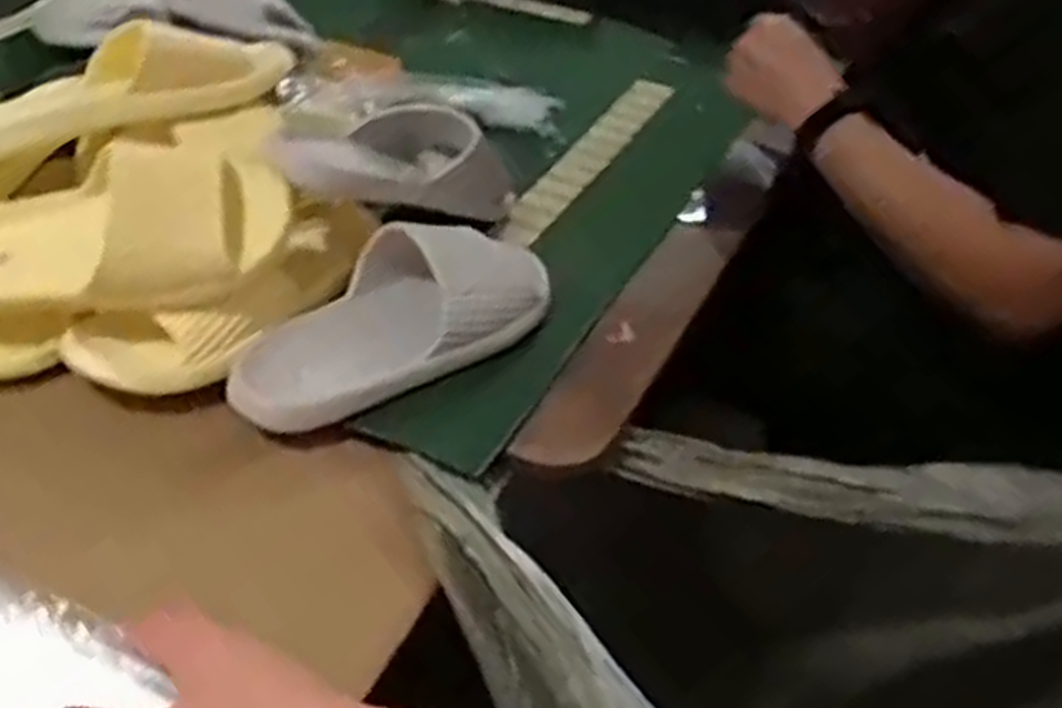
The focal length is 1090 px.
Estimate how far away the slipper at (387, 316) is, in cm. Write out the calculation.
Edges: (226, 396), (540, 259)
Real span across the line of sight ≈ 23.9 cm
Apparent span = √((540 - 226)² + (396 - 259)²) = 343 px
Distance = focal length · real span / apparent span = 1090 · 23.9 / 343 = 76.0 cm
